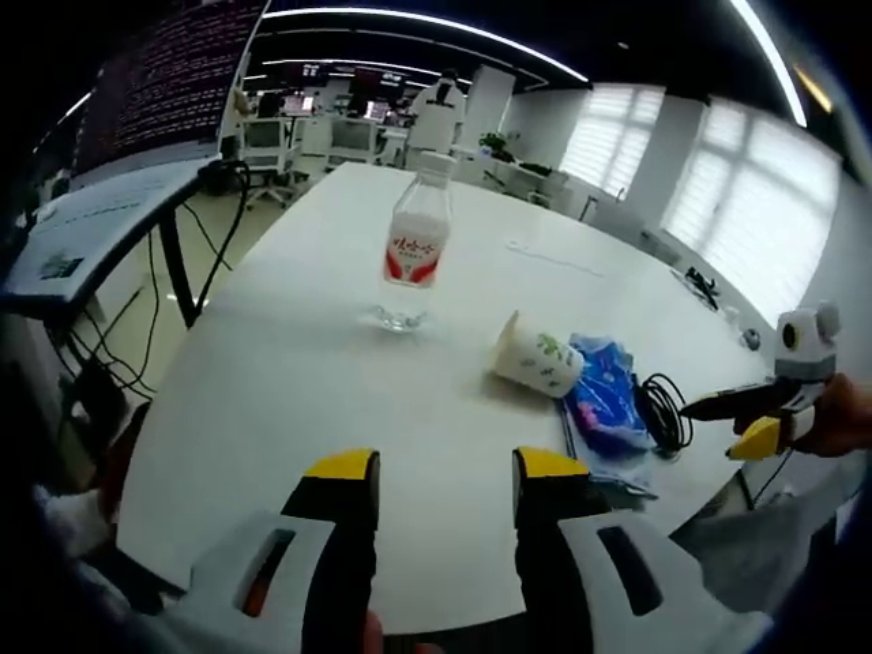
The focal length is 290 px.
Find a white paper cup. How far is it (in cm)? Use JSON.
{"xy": [532, 357], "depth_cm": 24.9}
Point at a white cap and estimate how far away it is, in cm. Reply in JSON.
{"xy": [431, 162], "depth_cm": 20.3}
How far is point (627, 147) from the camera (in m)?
2.717
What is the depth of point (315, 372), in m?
0.233
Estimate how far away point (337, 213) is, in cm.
50.8
